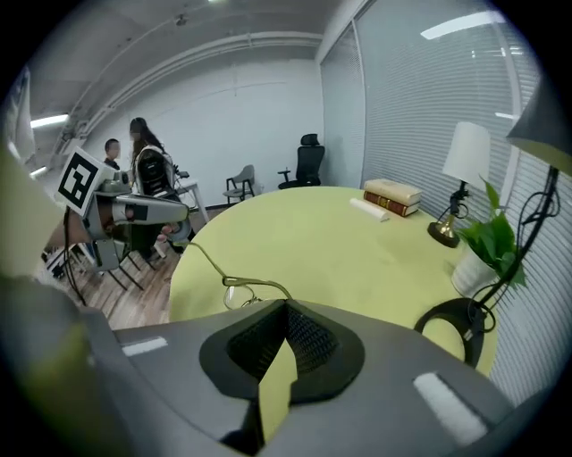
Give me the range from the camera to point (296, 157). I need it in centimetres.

220.4

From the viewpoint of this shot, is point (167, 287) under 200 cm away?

yes

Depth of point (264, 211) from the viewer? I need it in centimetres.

54.8

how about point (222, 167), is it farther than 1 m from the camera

yes

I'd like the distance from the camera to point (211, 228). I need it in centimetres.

46.3

